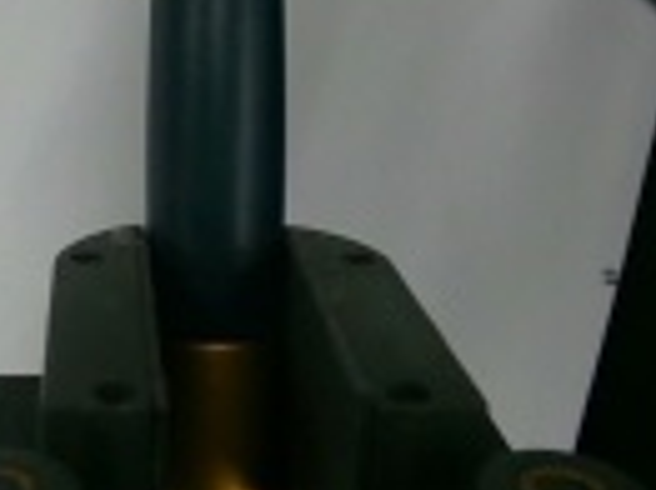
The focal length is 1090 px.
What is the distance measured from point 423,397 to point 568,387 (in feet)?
0.475

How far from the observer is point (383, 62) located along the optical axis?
0.651 feet

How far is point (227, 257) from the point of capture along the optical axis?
0.090 meters

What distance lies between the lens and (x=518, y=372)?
0.679 ft

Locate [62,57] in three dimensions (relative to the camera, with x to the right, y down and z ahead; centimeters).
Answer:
(-4.4, -3.1, 17.4)

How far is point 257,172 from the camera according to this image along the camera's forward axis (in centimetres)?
9.1

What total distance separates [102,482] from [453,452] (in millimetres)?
22

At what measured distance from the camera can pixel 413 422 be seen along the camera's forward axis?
0.070 metres

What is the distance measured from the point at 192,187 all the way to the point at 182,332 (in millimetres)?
12

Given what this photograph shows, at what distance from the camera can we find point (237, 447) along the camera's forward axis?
89 millimetres

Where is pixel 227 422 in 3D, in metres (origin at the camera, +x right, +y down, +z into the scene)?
(-0.008, 0.015, 0.089)

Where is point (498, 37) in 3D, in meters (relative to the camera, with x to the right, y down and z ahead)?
(0.030, -0.038, 0.209)

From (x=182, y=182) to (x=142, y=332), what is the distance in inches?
0.68

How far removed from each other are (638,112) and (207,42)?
14.9 centimetres

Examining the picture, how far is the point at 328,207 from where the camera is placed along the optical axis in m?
0.192

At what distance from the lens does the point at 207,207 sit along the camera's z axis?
0.090 metres

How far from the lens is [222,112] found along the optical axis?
0.090 meters
